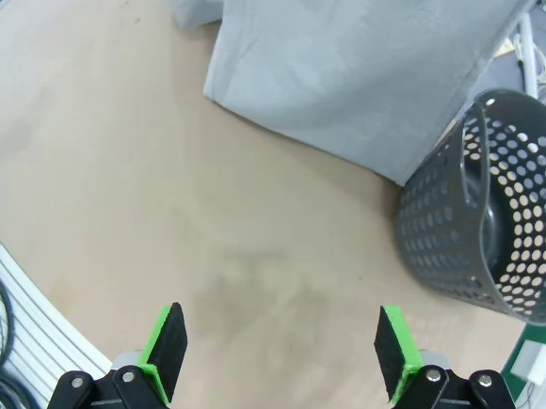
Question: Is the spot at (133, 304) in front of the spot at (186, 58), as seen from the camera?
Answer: yes

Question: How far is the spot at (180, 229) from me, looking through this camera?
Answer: The camera sees the spot at (180, 229) at a depth of 41.4 centimetres.

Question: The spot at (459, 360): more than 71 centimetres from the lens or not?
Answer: no

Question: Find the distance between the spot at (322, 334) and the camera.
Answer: The range from the camera to the spot at (322, 334) is 40.2 centimetres.

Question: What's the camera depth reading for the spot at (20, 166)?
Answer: From where the picture was taken, the spot at (20, 166) is about 41.3 centimetres away.

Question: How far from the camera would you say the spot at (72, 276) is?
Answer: The depth of the spot at (72, 276) is 38.9 centimetres.

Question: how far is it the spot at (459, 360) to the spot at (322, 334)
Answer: Going straight from the spot at (459, 360) to the spot at (322, 334) covers 22.0 centimetres.

